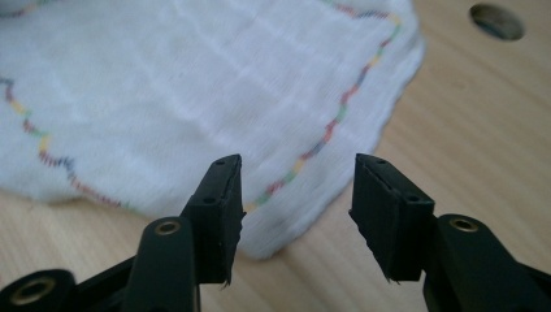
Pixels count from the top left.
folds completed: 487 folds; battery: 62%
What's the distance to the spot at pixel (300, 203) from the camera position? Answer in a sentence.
Looking through the camera, the spot at pixel (300, 203) is about 15.4 cm away.

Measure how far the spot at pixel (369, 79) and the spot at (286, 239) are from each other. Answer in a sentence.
The estimated distance from the spot at (286, 239) to the spot at pixel (369, 79) is 12.2 cm.

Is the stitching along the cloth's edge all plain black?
No, the stitching is multicoloured, with colours such as red, yellow, green and blue.

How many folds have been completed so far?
487 folds have been completed so far.

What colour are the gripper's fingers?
Black

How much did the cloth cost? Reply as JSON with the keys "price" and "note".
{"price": null, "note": "The photo doesn't show what the cloth cost, so I can't tell."}

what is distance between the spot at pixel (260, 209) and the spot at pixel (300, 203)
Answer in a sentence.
The direct distance between the spot at pixel (260, 209) and the spot at pixel (300, 203) works out to 2.2 cm.

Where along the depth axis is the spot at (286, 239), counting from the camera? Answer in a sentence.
Measured from the camera, the spot at (286, 239) is 14.4 cm away.

